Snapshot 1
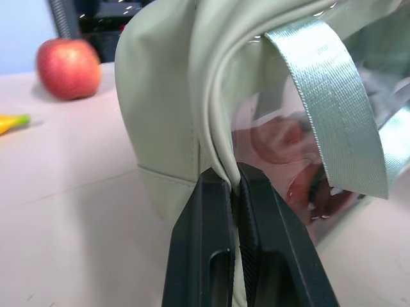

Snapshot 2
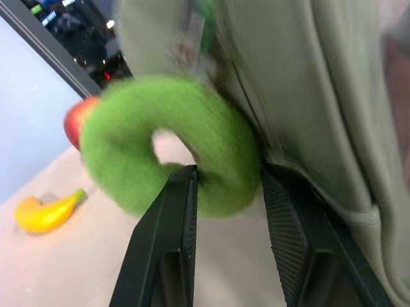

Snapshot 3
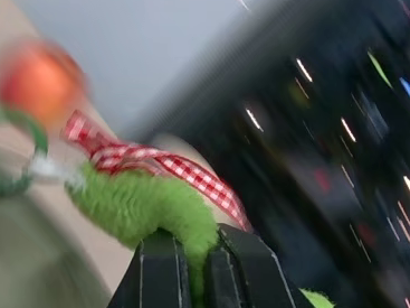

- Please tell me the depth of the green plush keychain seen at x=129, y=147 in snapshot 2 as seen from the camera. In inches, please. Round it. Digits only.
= 4
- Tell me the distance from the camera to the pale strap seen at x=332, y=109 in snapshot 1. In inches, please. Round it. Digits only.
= 4
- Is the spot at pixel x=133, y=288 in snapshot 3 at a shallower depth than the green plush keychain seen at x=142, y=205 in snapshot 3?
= yes
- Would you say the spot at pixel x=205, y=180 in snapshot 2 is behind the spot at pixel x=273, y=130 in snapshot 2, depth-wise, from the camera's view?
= yes
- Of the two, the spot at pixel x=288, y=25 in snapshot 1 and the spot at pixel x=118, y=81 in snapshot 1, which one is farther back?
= spot at pixel x=118, y=81 in snapshot 1
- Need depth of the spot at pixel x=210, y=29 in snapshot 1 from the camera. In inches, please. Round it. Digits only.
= 3
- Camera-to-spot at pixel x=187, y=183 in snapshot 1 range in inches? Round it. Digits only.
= 5
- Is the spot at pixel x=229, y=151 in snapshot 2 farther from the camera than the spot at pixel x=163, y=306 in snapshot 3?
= yes
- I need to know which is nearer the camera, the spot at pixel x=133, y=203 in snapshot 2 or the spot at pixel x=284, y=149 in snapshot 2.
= spot at pixel x=284, y=149 in snapshot 2
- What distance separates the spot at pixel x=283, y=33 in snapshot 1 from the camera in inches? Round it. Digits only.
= 3
